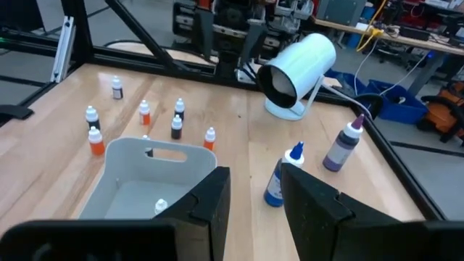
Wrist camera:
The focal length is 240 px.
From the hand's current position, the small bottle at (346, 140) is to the right.
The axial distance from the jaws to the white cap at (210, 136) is 28.2 centimeters.
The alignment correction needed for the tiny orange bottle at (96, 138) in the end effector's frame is 22.0 centimeters left and 8.0 centimeters down.
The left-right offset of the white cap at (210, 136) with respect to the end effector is 5.0 centimeters left.
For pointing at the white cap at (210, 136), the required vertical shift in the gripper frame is down.
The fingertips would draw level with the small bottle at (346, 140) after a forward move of 26.8 centimeters.
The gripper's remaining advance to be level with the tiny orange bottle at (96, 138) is 23.4 centimeters.
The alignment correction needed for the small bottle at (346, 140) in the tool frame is 18.0 centimeters right and 9.7 centimeters down.
